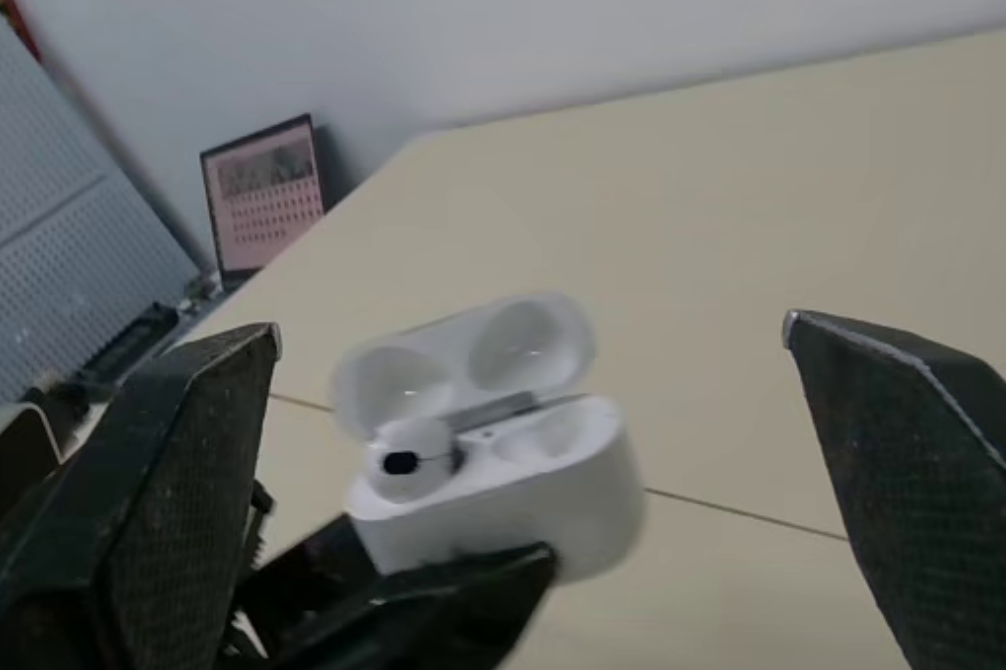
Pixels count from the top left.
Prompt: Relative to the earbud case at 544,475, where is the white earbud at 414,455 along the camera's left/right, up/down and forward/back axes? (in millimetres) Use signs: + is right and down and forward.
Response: -22, -1, +9

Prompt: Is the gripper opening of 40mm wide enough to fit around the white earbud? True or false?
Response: True

